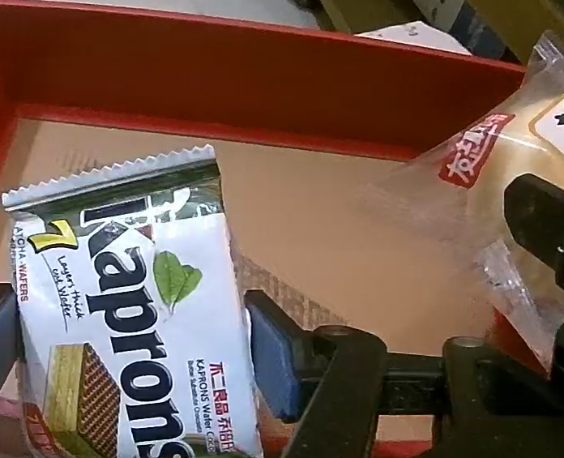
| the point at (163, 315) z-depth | 13.5 cm |
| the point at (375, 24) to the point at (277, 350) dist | 62.4 cm |
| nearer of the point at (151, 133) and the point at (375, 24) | the point at (151, 133) |
